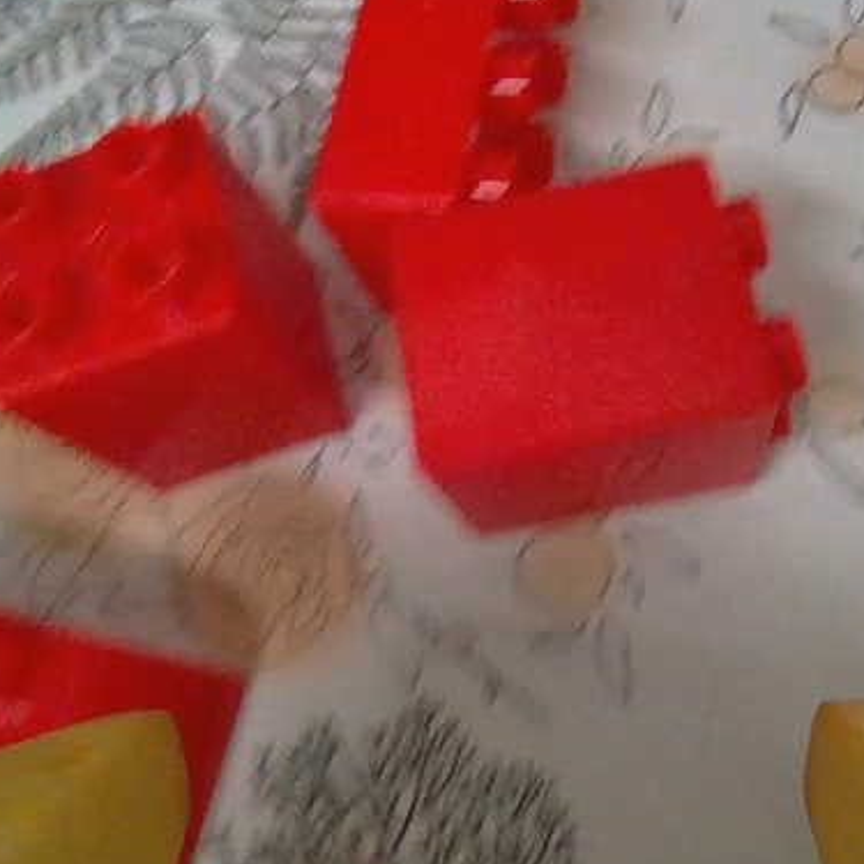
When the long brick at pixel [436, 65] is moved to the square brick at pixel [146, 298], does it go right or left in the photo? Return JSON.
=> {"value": "left"}
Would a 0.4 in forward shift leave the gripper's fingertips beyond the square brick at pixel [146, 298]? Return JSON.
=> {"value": false}
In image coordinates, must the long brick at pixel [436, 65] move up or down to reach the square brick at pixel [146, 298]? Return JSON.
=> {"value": "down"}
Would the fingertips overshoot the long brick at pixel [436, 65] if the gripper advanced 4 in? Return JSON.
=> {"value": true}
